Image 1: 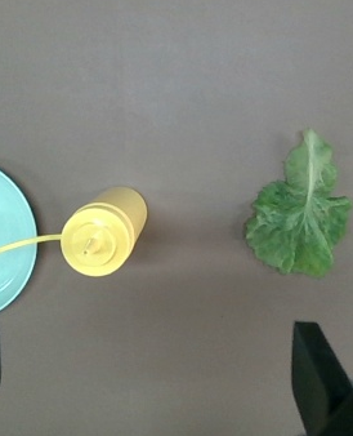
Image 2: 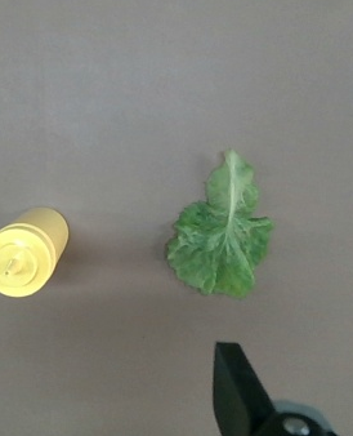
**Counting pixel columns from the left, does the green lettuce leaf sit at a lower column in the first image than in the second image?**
no

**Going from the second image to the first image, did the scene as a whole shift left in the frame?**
no

